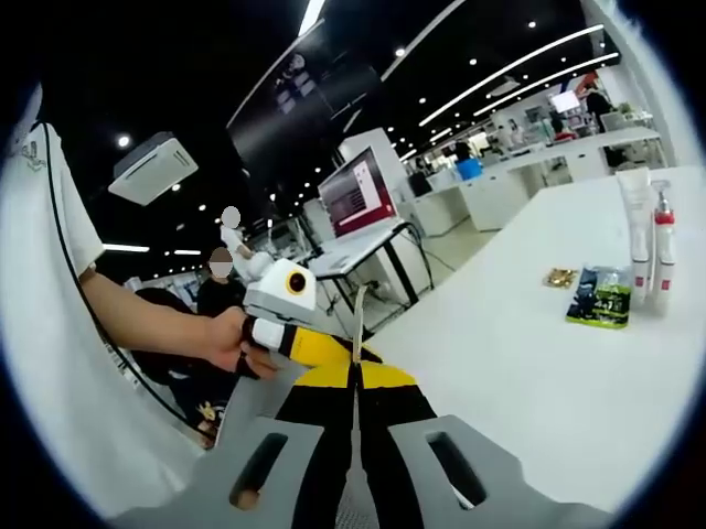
[request] I want to know how far pixel (450, 115) is from pixel (489, 248). In feet, please. Reply in plain English.
[reply] It's about 18.5 ft.
[request] I want to know how far pixel (399, 308) is from pixel (543, 337). In feet, please. Reply in plain English.
[reply] It's about 6.2 ft.
[request] I want to know how far pixel (548, 183) is from pixel (526, 159). In feet, please. Reply in plain English.
[reply] It's about 4.5 ft.
[request] What is the depth value of pixel (450, 115) (feet)? Reply in plain English.
[reply] Estimated at 15.0 ft.
[request] Find the depth of pixel (440, 220). In feet, please. Reply in plain English.
[reply] Around 11.9 ft.
[request] quick check: pixel (489, 248) or pixel (548, 183) closer to cam? Reply in plain English.
[reply] It looks like pixel (489, 248) is nearer.
